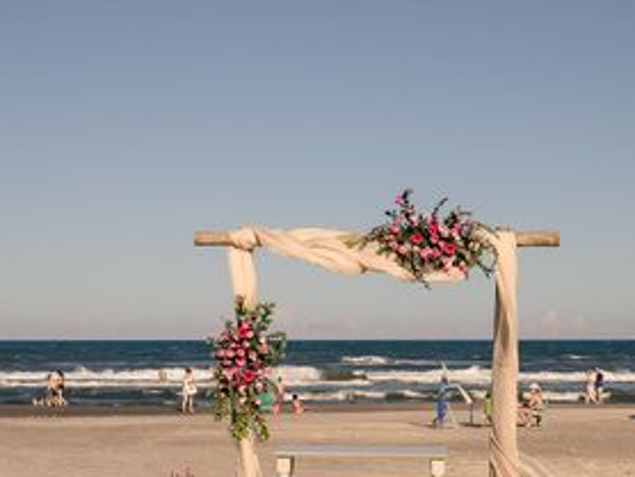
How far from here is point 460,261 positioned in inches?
509

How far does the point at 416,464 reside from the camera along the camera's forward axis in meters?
20.2

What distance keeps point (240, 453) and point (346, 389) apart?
39.9 metres

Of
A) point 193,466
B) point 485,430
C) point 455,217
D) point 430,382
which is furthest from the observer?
point 430,382

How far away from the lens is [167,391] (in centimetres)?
4925

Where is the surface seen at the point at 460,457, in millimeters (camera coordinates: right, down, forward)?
(2673, 4106, 21572)

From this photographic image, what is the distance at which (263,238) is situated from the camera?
43.5 ft

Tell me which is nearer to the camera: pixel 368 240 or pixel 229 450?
pixel 368 240

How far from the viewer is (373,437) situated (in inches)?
1026

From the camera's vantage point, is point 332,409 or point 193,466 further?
point 332,409

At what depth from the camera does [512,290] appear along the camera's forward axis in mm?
13141

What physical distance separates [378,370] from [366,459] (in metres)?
46.4

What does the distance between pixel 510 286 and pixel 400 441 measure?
1206 cm

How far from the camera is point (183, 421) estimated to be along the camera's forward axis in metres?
31.3

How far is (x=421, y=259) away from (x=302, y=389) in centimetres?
4067

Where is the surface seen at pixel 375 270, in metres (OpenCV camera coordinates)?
(0.65, 0.36, 12.97)

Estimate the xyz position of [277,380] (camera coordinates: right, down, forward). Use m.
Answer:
(-0.47, 1.68, 13.80)

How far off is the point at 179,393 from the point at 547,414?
59.8ft

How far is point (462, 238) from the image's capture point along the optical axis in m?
12.9

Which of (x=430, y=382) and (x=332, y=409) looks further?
(x=430, y=382)

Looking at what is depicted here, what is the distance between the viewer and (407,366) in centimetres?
7166

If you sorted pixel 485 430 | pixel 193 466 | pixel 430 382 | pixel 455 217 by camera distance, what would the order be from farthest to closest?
pixel 430 382
pixel 485 430
pixel 193 466
pixel 455 217

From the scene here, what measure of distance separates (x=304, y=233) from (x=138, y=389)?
3896 centimetres
